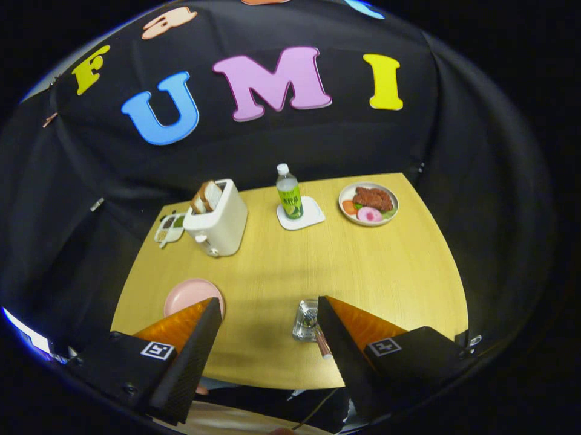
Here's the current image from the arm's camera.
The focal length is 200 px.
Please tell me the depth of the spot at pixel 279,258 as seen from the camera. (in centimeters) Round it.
about 55 cm

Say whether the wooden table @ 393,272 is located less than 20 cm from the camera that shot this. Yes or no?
no

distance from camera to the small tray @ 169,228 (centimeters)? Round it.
about 73 cm

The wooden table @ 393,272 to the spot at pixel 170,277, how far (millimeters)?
about 677 mm

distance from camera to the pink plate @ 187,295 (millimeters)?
about 480 mm

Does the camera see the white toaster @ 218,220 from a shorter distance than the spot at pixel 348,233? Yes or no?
yes

